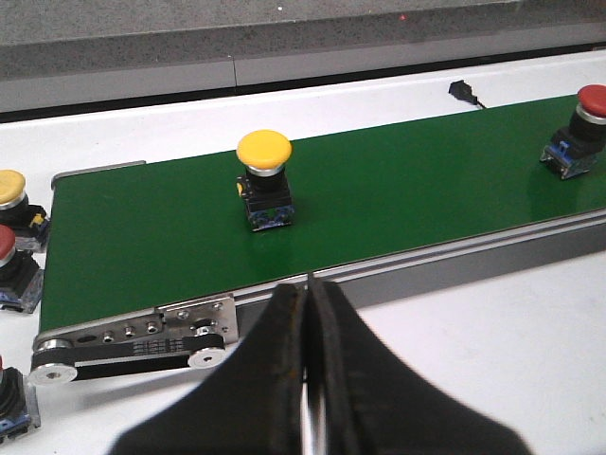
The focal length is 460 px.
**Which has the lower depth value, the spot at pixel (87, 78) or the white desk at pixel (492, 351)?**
white desk at pixel (492, 351)

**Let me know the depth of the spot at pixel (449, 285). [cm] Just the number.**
41.2

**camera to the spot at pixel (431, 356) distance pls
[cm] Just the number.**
37.1

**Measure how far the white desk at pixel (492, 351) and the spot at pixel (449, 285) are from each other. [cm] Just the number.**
6.3

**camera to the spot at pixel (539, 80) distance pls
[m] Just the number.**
0.641

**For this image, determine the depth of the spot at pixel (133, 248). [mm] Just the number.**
352

